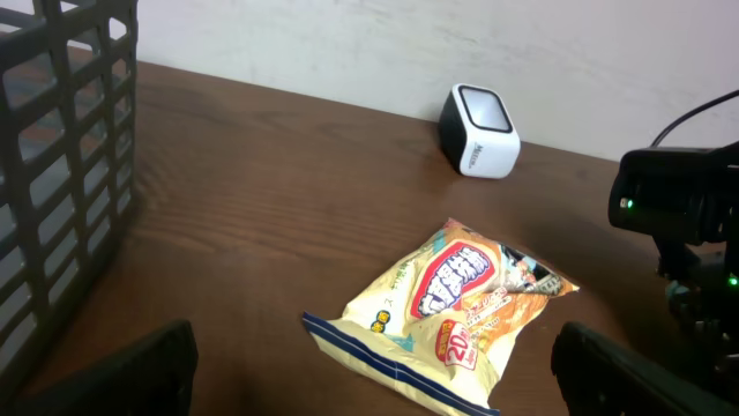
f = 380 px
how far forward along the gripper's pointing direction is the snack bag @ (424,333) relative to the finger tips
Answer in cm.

approximately 12.0cm

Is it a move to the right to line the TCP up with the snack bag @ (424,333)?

yes

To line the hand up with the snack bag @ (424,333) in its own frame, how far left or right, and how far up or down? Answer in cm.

right by 3.6cm and down by 11.5cm

